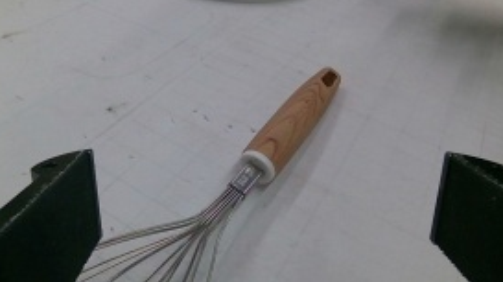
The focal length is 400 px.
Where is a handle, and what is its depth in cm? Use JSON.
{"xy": [273, 146], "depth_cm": 20.7}
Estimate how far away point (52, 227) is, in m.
0.077
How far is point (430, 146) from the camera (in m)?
0.255
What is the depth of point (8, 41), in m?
0.289
